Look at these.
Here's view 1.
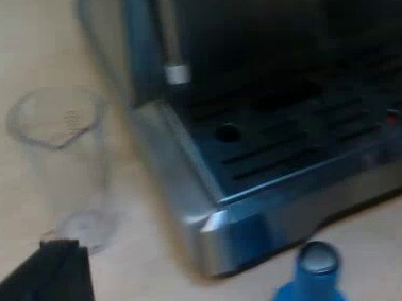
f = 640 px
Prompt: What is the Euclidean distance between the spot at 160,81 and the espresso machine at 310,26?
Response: Estimated: 0.125 meters.

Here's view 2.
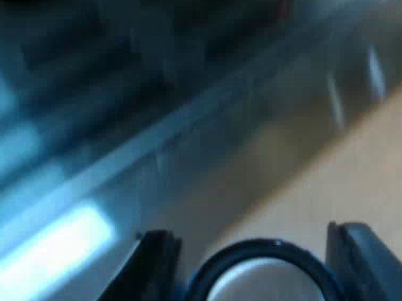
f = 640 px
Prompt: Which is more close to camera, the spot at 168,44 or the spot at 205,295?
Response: The spot at 205,295 is the nearer one.

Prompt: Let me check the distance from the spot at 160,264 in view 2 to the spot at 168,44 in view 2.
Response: About 0.109 meters apart.

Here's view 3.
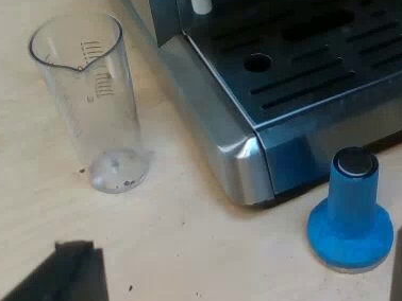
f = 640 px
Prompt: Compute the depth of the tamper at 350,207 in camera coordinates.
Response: It's about 0.344 meters away.

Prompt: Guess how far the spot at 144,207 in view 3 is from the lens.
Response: Looks like 0.425 meters.

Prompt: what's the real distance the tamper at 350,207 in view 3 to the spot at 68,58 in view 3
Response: Straight line: 0.191 meters.

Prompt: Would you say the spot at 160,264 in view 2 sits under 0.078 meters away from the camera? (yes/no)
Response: no

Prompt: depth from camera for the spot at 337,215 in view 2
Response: Depth: 0.231 meters.

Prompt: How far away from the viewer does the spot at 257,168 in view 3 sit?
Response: Looks like 0.380 meters.

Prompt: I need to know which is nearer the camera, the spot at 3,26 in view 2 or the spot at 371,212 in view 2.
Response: The spot at 3,26 in view 2 is nearer.

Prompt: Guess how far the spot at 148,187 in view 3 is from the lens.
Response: It's about 0.437 meters away.

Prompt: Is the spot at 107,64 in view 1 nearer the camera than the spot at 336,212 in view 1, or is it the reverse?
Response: The spot at 336,212 in view 1 is nearer.

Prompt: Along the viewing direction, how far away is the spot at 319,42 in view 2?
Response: Roughly 0.202 meters from the viewpoint.

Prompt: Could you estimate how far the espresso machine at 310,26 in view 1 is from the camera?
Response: Maybe 0.492 meters.

